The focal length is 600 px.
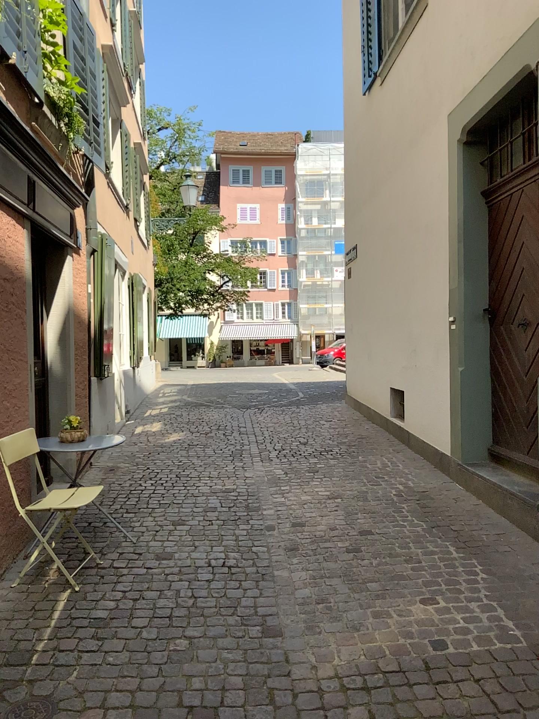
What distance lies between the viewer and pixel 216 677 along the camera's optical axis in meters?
2.44

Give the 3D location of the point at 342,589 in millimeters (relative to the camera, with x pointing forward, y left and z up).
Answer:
(3174, -381, -1231)

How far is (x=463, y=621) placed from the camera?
9.22ft

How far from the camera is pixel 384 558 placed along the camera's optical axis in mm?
3549

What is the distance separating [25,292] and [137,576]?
1.89 metres

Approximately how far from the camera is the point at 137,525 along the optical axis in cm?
413

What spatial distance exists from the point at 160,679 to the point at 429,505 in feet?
8.60

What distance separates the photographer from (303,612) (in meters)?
2.95

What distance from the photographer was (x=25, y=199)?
3.81 metres

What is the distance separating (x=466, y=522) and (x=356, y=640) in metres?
1.70

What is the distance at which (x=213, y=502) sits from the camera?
4.69 m

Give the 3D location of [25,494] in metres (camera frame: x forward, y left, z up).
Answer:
(3.51, 1.44, -0.80)

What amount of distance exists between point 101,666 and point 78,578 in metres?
0.85

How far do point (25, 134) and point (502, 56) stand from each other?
3217 millimetres

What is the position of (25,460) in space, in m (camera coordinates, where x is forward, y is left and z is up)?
(3.49, 1.43, -0.60)

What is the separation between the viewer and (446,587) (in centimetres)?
316

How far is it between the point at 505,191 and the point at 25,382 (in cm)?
382

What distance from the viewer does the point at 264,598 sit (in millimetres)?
3107
